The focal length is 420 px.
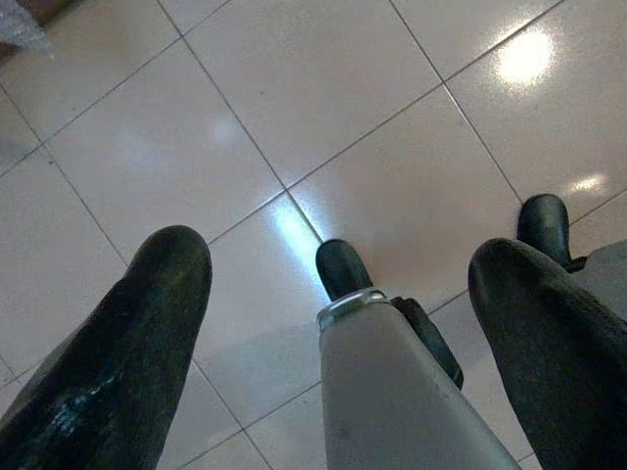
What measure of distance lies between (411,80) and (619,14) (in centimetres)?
30.9

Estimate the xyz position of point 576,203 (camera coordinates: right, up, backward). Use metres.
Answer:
(0.401, 0.048, -0.624)

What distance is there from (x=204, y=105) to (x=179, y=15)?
144mm

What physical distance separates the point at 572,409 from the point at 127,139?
0.72 m

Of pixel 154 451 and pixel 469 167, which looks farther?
pixel 469 167

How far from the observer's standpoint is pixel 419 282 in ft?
2.14

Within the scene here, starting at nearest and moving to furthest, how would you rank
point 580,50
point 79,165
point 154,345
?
point 154,345 < point 580,50 < point 79,165

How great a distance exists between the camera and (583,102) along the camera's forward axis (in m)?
0.61

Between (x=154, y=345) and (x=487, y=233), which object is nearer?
(x=154, y=345)

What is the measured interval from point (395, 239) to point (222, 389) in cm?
38.5

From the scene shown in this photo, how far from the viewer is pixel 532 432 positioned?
0.08 metres

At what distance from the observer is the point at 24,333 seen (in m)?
0.71

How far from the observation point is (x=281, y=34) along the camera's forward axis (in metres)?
0.63

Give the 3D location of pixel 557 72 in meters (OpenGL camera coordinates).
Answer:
(0.365, 0.244, -0.611)

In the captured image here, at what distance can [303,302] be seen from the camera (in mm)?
668

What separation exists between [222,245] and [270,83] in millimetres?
270

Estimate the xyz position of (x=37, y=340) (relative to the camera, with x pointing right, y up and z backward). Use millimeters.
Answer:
(-489, -187, -712)

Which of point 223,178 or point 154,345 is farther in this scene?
point 223,178

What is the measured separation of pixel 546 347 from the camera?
0.07 m

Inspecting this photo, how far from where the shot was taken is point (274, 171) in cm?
65.5

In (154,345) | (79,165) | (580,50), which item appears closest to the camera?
(154,345)

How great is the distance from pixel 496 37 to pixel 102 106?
2.058 ft

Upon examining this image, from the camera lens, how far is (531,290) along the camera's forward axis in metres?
0.08
